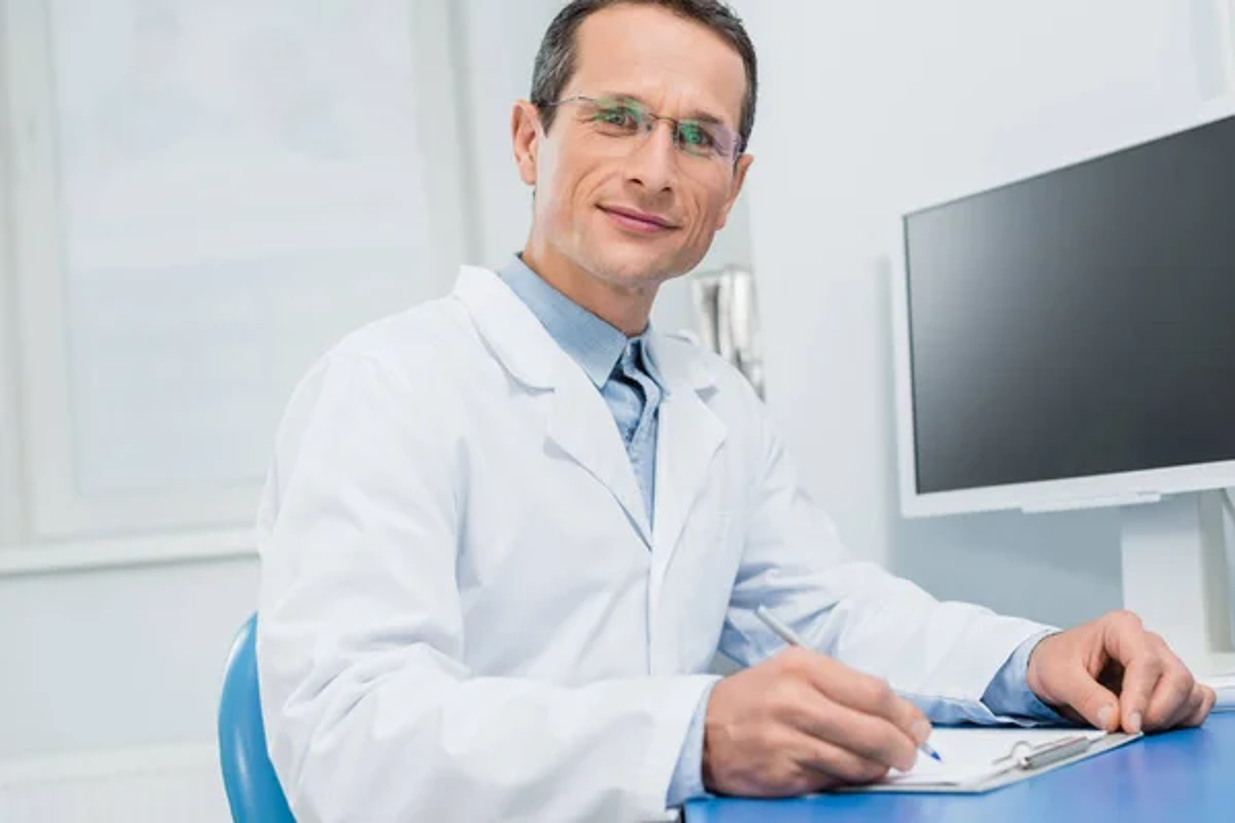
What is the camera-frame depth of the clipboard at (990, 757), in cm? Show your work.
Opposite edges: (842, 789), (1137, 736)
Physical size across the line of sight ≈ 18.8 cm
Size in the image = √((1137 − 842)² + (789 − 736)²) = 300 px
Focal length ≈ 1470 px
Depth = focal length × physical size / size in the image = 1470 × 18.8 / 300 = 92.1 cm
